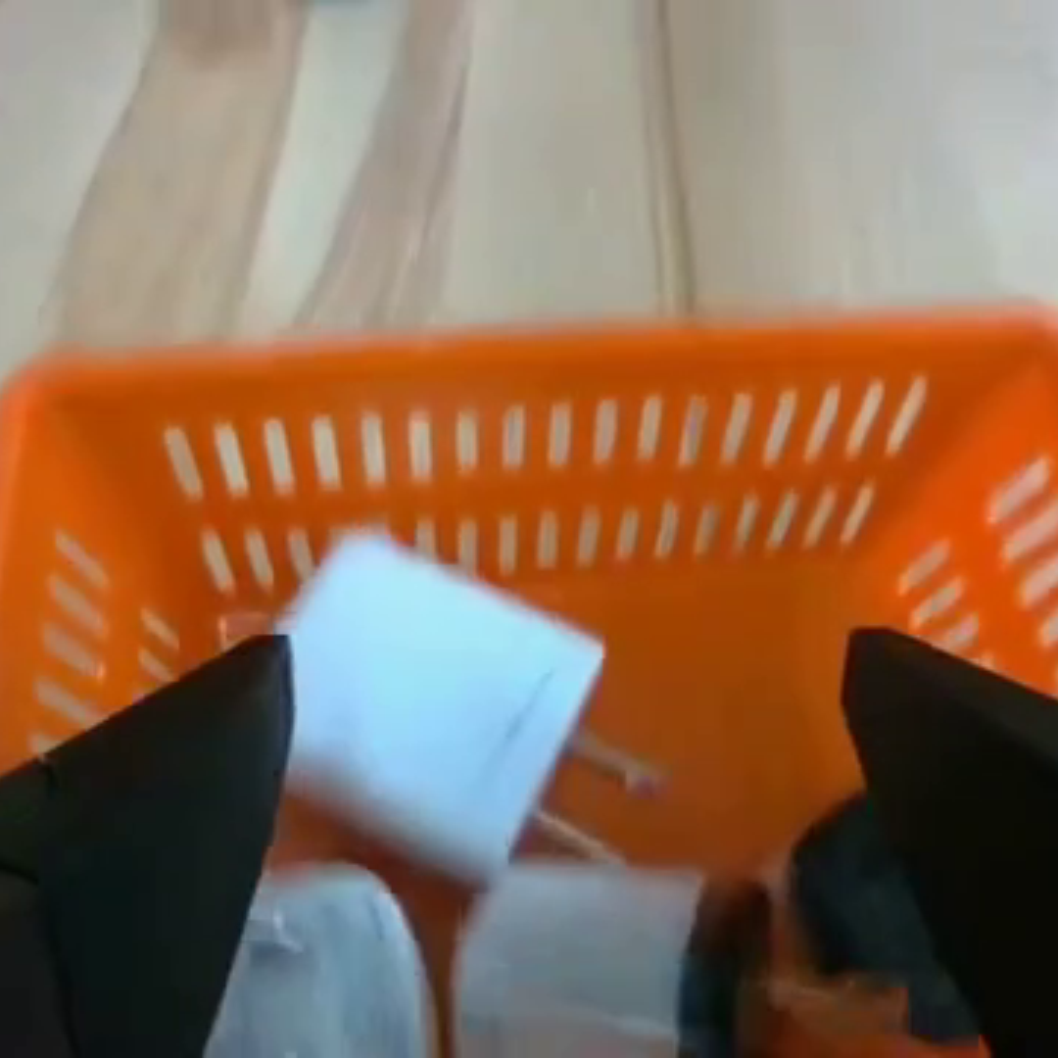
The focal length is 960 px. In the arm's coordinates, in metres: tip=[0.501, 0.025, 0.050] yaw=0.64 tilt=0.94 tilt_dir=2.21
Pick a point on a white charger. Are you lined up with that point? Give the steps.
White charger: at (430, 706)
Going straight down, the gripper lands at: (569, 819)
Error right in the picture ~ -0.021 m
Error up in the picture ~ 0.008 m
Picture right, in the arm's axes = (cos(yaw), sin(yaw)) = (cos(0.64), sin(0.64)) = (0.802, 0.597)
Picture up, in the arm's axes = (-sin(yaw), cos(yaw)) = (-0.597, 0.802)
Move = error right * picture right + error up * picture up = -0.021 * (0.802, 0.597) + 0.008 * (-0.597, 0.802) = (-0.022, -0.006) m
New position = tip + move = (0.501, 0.025) + (-0.022, -0.006) = (0.479, 0.019) m
Length of the move = sqrt((-0.022)**2 + (-0.006)**2) = 0.023 m
Lined up (within 0.02 m)? 0.023 >= 0.02, so no
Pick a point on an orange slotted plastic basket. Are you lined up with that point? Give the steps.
Orange slotted plastic basket: at (595, 559)
Going straight down, the gripper lands at: (569, 819)
Error right in the picture ~ 0.006 m
Error up in the picture ~ 0.044 m
Picture right, in the arm's axes = (cos(yaw), sin(yaw)) = (cos(0.64), sin(0.64)) = (0.802, 0.597)
Picture up, in the arm's axes = (-sin(yaw), cos(yaw)) = (-0.597, 0.802)
Move = error right * picture right + error up * picture up = 0.006 * (0.802, 0.597) + 0.044 * (-0.597, 0.802) = (-0.021, 0.039) m
New position = tip + move = (0.501, 0.025) + (-0.021, 0.039) = (0.480, 0.064) m
Length of the move = sqrt((-0.021)**2 + 0.039**2) = 0.044 m
Lined up (within 0.02 m)? 0.044 >= 0.02, so no
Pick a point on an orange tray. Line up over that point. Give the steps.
Orange tray: at (568, 483)
Going straight down, the gripper lands at: (569, 819)
Error right in the picture ~ 0.000 m
Error up in the picture ~ 0.046 m
Picture right, in the arm's axes = (cos(yaw), sin(yaw)) = (cos(0.64), sin(0.64)) = (0.802, 0.597)
Picture up, in the arm's axes = (-sin(yaw), cos(yaw)) = (-0.597, 0.802)
Move = error right * picture right + error up * picture up = 0.000 * (0.802, 0.597) + 0.046 * (-0.597, 0.802) = (-0.027, 0.037) m
New position = tip + move = (0.501, 0.025) + (-0.027, 0.037) = (0.474, 0.062) m
Length of the move = sqrt((-0.027)**2 + 0.037**2) = 0.046 m
Already lined up (within 0.02 m)? 0.046 >= 0.02, so no
